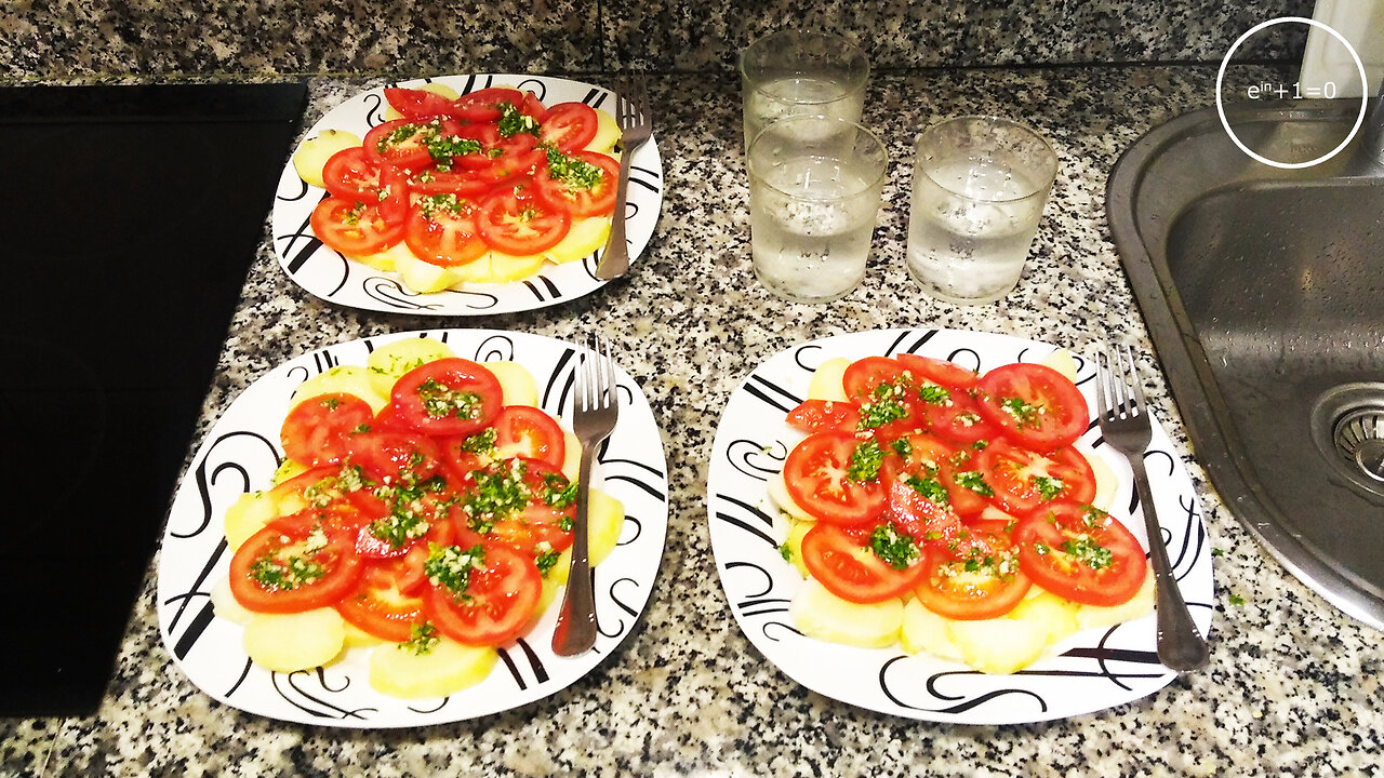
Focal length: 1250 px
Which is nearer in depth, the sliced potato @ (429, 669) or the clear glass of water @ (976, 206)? sliced potato
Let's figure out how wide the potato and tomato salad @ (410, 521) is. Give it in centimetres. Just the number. 19.4
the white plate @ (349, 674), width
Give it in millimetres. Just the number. 259
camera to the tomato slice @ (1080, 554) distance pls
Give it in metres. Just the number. 0.616
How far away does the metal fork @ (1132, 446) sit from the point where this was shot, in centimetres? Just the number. 67.2
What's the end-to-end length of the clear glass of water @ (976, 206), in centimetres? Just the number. 11.8
